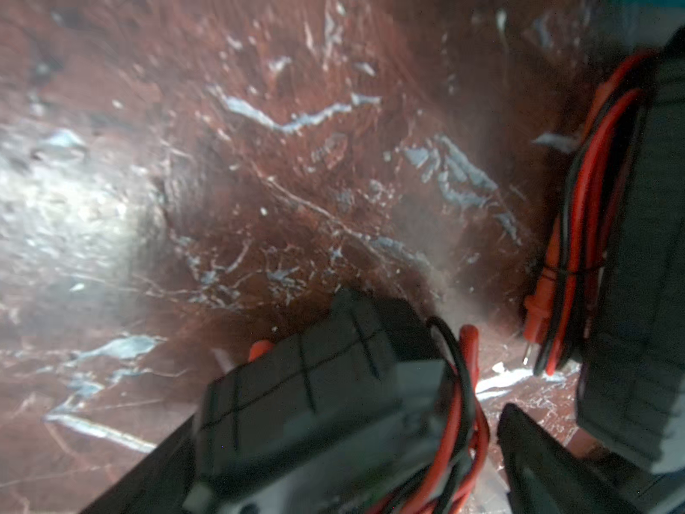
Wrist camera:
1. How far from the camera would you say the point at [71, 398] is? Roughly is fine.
9 cm
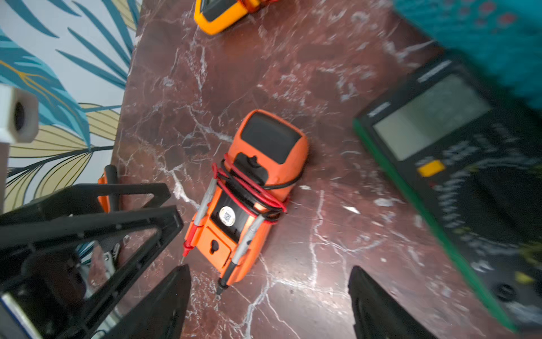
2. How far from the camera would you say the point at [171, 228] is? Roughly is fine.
13 cm
